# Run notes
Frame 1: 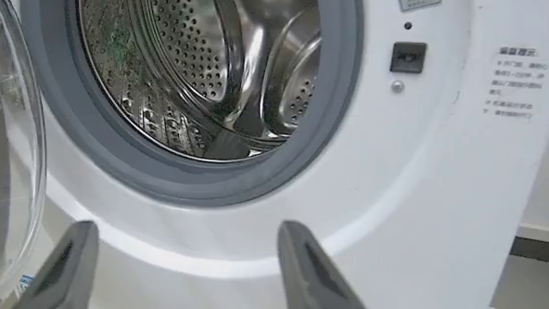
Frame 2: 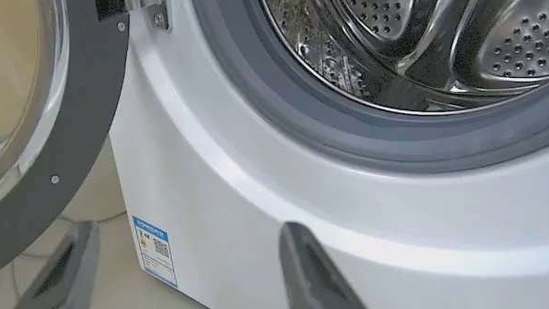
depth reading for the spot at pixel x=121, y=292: 26.3in
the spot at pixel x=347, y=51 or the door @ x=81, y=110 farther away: the spot at pixel x=347, y=51
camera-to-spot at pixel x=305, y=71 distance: 17.0in
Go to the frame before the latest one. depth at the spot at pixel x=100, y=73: 22.3in
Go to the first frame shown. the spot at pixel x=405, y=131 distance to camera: 15.2in
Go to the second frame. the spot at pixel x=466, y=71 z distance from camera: 27.7in
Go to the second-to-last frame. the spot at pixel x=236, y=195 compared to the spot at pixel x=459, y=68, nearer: the spot at pixel x=459, y=68
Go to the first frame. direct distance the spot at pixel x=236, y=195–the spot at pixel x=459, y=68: 8.5in
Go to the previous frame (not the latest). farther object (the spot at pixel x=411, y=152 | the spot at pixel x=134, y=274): the spot at pixel x=134, y=274
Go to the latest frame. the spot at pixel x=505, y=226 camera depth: 14.1in
